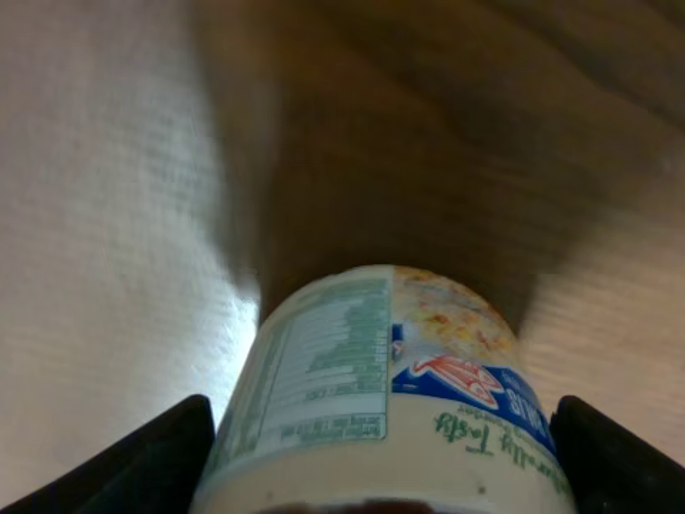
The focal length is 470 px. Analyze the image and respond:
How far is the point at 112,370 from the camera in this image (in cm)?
12.5

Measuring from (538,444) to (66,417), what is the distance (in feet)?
0.41

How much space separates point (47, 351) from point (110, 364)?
1.5 cm

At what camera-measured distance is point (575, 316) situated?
0.12 meters

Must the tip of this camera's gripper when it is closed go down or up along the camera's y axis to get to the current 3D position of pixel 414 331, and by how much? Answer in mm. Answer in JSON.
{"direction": "up", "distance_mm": 21}

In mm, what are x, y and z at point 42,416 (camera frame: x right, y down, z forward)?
(-83, 44, 134)

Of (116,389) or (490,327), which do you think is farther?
(116,389)

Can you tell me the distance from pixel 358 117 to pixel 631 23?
53 mm

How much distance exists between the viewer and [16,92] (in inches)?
3.52

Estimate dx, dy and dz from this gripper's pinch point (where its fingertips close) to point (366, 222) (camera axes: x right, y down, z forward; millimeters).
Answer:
(-1, -41, 7)

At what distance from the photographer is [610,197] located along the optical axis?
98mm

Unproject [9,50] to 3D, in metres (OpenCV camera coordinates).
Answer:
(-0.059, -0.036, 0.086)

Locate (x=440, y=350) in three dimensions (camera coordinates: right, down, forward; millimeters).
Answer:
(17, 16, 78)

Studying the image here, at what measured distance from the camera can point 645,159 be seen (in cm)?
9.3

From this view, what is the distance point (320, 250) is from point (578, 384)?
85 mm

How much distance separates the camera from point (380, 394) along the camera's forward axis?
0.230 feet

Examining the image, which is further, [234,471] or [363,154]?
[363,154]

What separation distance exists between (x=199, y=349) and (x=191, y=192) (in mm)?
43

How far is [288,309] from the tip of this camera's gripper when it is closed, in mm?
29

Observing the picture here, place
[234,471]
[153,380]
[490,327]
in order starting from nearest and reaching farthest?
[234,471] → [490,327] → [153,380]

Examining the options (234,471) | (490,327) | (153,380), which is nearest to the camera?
(234,471)

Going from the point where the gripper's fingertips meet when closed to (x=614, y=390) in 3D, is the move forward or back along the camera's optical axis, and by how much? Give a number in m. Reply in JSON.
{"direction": "forward", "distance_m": 0.034}

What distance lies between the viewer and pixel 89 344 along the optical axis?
0.12 m

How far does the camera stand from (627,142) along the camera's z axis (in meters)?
0.09

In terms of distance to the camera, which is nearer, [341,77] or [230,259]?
[341,77]

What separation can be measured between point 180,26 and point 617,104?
83 millimetres

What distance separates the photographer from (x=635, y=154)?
0.304 ft
